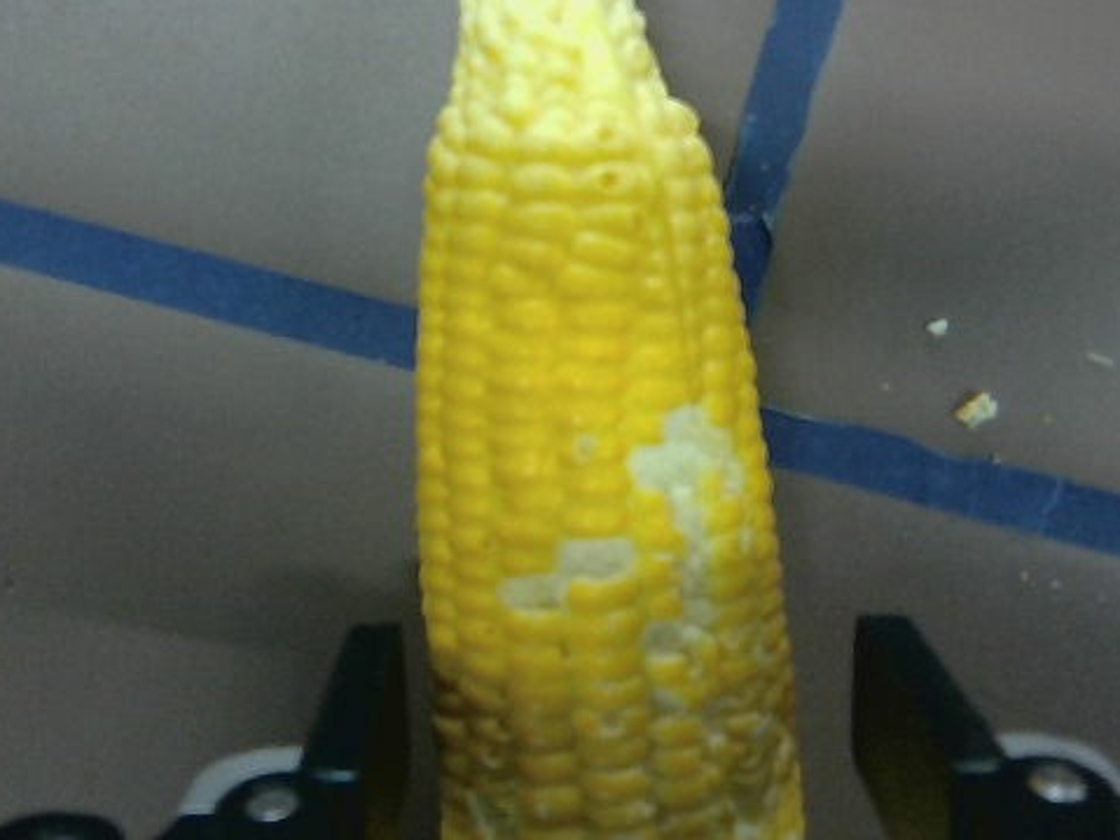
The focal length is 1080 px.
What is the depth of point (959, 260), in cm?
16.6
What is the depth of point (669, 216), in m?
0.130
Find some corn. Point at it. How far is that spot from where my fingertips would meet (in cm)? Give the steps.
Where the fingertips would meet: at (623, 671), depth ≈ 16.0 cm
Corn: at (604, 572), depth ≈ 12.6 cm
Forward = object depth - fingertip depth = 12.6 - 16.0 = -3.4 cm
Right of the fingertips ≈ -0.5 cm
Down from the fingertips ≈ -2.4 cm
Distance = √(forward² + right² + down²) = √((-3.4)² + (-0.5)² + (-2.4)²) = 4.2 cm
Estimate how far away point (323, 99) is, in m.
0.166
